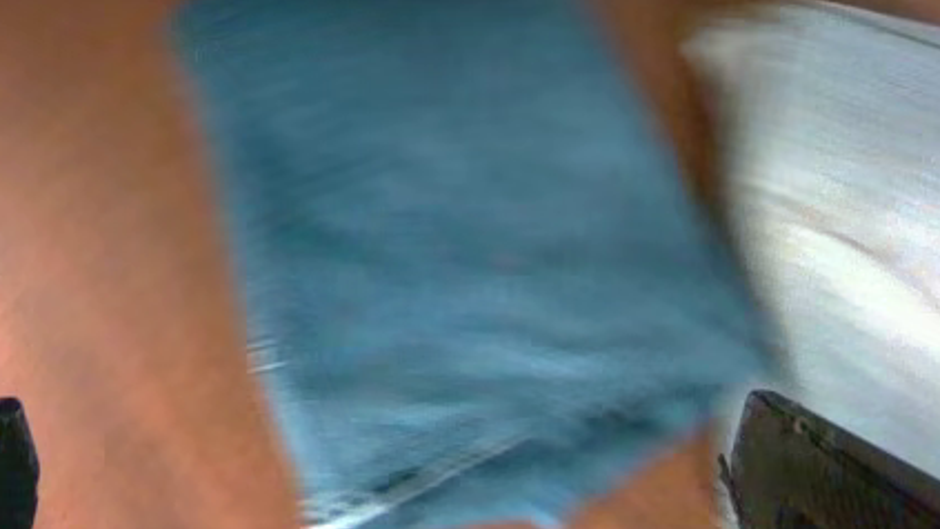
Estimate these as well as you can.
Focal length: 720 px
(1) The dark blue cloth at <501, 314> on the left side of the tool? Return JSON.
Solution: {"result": false}
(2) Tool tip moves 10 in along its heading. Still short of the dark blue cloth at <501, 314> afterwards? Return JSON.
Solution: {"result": false}
